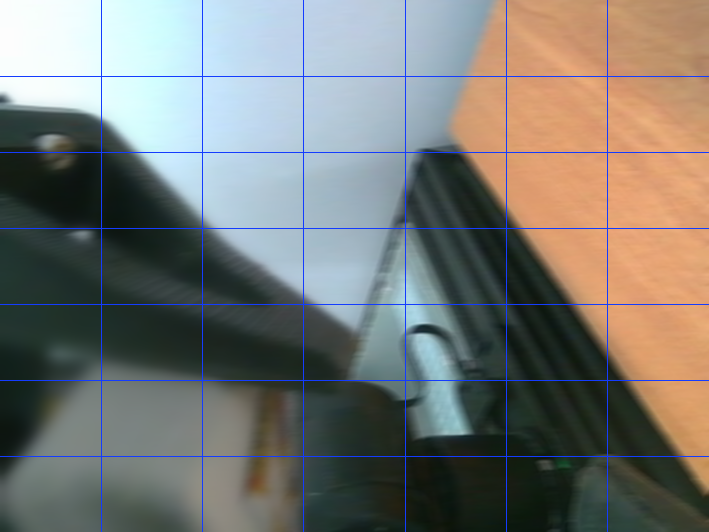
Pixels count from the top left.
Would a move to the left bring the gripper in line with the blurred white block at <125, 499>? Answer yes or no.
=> yes
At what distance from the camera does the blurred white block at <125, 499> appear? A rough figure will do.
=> Roughly 6cm from the viewpoint.
